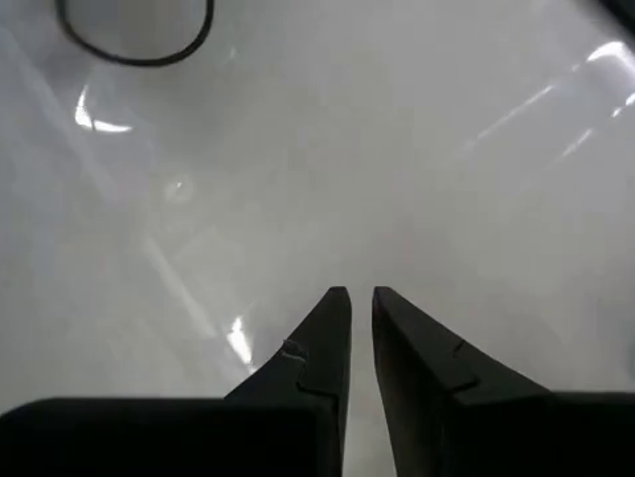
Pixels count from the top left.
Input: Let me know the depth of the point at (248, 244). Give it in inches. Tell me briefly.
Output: 13.8 inches.
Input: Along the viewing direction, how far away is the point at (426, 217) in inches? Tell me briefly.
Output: 14.0 inches from the camera.
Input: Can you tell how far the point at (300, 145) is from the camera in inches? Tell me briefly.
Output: Depth: 14.4 inches.
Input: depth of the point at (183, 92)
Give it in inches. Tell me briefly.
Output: Estimated at 14.7 inches.
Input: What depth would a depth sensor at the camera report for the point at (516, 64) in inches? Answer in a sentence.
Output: The camera is 15.1 inches from the point at (516, 64).
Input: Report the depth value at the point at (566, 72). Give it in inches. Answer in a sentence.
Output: That's 15.1 inches.
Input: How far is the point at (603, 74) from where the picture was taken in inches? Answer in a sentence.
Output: The point at (603, 74) sits about 15.0 inches away.
